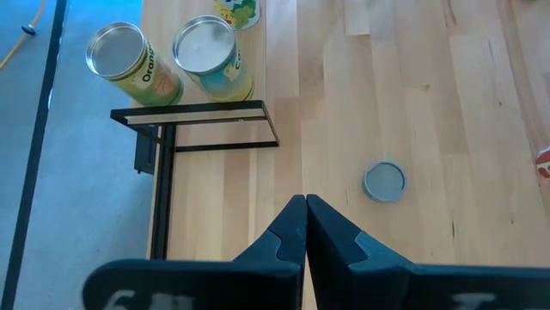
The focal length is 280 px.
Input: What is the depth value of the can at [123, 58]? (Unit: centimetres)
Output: Estimated at 30 cm.
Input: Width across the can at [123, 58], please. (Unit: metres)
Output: Something like 0.06 m.
